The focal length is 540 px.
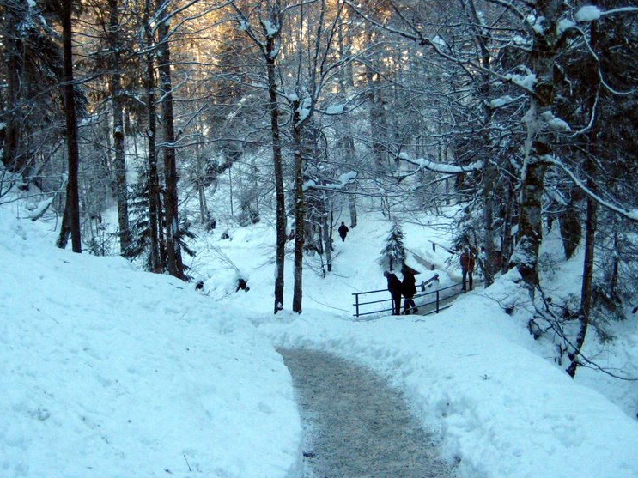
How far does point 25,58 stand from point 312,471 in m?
13.3

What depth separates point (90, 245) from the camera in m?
16.8

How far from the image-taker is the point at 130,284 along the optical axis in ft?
30.8

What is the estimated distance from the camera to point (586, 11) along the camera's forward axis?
8.13 meters

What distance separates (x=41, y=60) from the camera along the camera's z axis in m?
14.5

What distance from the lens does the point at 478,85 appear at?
478 inches

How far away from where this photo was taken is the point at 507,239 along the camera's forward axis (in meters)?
13.8

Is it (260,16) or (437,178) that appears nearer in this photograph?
(437,178)

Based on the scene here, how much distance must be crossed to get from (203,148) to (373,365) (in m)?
14.0

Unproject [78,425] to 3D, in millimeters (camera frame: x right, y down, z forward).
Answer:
(-1934, 1497, 4304)

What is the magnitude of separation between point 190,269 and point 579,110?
12.9 metres

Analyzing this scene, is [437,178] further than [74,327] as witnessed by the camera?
Yes

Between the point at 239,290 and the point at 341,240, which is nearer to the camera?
the point at 239,290

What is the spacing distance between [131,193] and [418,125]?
36.8 ft

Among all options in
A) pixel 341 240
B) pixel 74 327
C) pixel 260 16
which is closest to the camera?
pixel 74 327

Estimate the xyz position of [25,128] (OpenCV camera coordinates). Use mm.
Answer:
(-7099, -2676, 12582)

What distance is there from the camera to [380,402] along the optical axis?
8.49 metres

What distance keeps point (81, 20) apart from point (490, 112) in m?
9.43

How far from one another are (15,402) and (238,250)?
26.9m

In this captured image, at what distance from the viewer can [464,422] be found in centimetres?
676

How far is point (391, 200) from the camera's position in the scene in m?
14.5

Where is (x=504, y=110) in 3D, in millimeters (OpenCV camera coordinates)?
(4298, -3011, 12951)

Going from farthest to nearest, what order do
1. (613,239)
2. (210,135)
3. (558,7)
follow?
1. (210,135)
2. (613,239)
3. (558,7)
